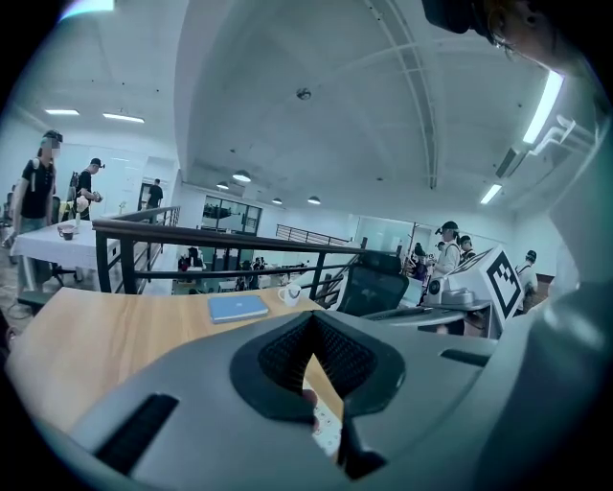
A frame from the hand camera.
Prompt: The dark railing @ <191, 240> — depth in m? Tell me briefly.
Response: The distance between the lens and the dark railing @ <191, 240> is 0.59 metres.

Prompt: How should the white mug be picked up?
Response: Gently by the handle, keeping it upright.

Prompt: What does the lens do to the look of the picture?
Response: It gives a wide fisheye view with curved lines and dark corners.

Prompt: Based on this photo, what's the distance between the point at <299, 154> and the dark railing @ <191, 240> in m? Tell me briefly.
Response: The distance separating the point at <299, 154> and the dark railing @ <191, 240> is roughly 4.10 metres.

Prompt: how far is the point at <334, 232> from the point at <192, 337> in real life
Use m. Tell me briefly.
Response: As the crow flies, the point at <192, 337> to the point at <334, 232> is 6.01 metres.

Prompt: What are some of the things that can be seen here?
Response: There is a wooden table, a blue book-like item, a white mug, a dark office chair, a railing, a black-and-white marker and several people.

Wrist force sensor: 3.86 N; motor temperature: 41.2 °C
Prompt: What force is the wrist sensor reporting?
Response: The wrist force sensor reads 3.86 N.

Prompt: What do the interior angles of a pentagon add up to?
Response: The interior angles of a pentagon add up to 540 degrees.

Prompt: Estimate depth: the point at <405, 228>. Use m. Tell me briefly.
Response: From the lens, the point at <405, 228> is about 4.75 metres away.

